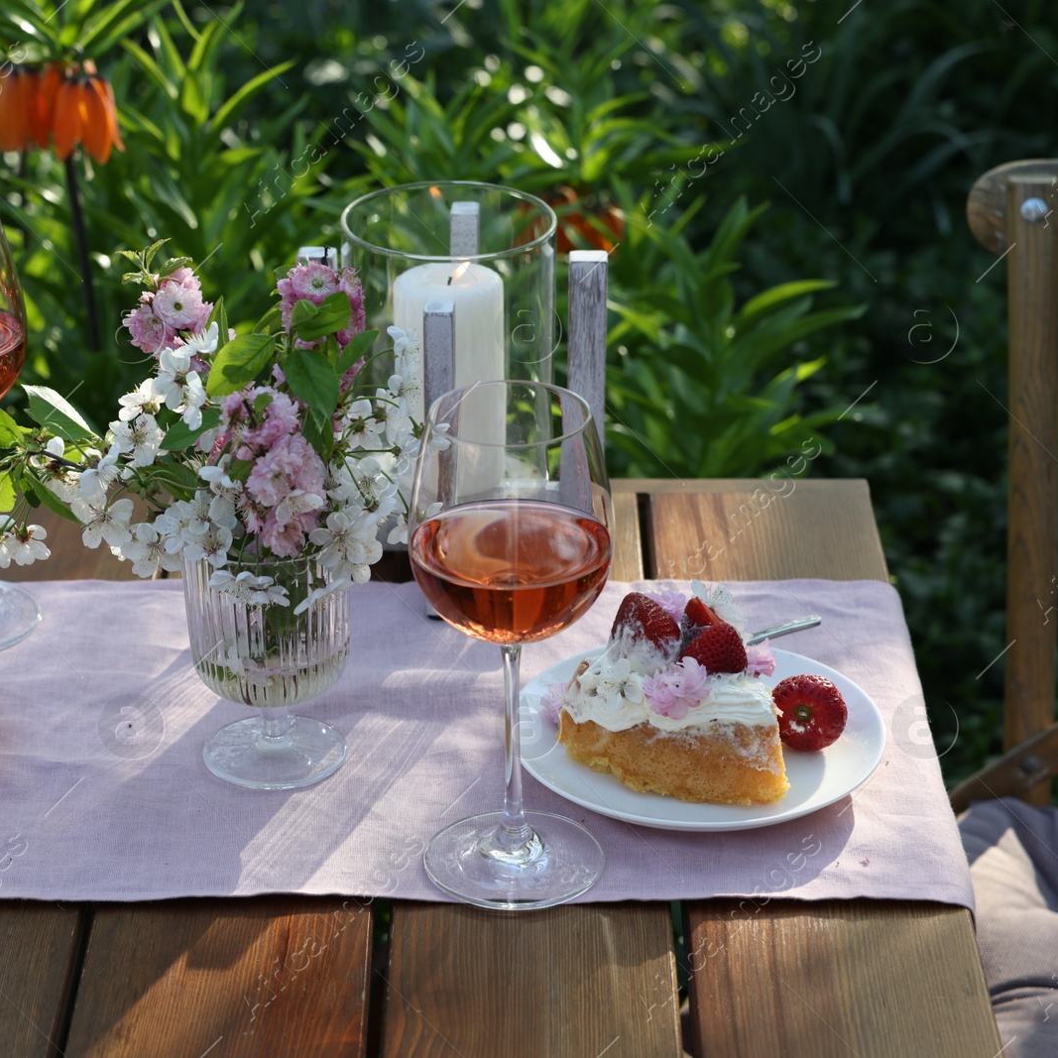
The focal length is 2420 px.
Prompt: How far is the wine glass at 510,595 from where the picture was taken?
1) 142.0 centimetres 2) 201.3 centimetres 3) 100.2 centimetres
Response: 3)

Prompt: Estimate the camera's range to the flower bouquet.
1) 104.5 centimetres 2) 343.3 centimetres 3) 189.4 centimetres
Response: 1)

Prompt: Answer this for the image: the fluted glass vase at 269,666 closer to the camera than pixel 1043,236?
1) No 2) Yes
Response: 2)

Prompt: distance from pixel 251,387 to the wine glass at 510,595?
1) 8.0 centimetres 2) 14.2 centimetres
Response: 2)

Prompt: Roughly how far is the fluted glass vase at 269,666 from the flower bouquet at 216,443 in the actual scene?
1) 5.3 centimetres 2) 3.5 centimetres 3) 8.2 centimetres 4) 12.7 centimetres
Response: 4)

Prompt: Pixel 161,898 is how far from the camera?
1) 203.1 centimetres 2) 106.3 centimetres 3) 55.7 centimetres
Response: 2)

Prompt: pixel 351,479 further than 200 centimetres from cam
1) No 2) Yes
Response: 1)

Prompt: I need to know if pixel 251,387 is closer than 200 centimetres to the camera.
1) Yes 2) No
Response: 1)

